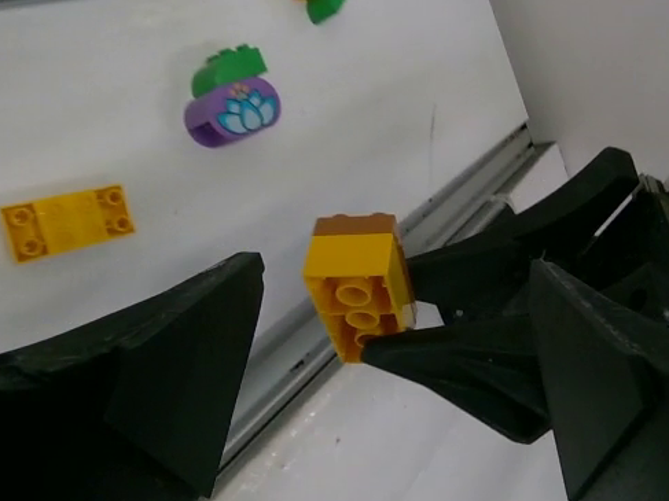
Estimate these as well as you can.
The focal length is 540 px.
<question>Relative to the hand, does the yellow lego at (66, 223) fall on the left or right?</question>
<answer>To line up with the yellow lego at (66, 223), the gripper must shift left.</answer>
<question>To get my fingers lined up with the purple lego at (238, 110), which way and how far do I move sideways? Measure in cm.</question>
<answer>The arm's lateral step to align the jaws with the purple lego at (238, 110) is 11.8 cm to the left.</answer>
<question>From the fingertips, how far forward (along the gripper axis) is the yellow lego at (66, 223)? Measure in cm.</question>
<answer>The fingertips would come level with the yellow lego at (66, 223) after a forward move of 9.8 cm.</answer>
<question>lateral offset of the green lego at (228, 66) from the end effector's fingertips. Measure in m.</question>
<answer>For the fingers to line up with the green lego at (228, 66), the hand should shift 0.125 m to the left.</answer>
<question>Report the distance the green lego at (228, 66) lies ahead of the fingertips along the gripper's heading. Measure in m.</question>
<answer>Looking down the gripper's axis, the fingertips are behind the green lego at (228, 66) by 0.232 m.</answer>
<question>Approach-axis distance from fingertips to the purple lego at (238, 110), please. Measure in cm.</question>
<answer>Looking down the gripper's axis, the fingertips are behind the purple lego at (238, 110) by 20.9 cm.</answer>
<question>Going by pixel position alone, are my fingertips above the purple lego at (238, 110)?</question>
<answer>No.</answer>
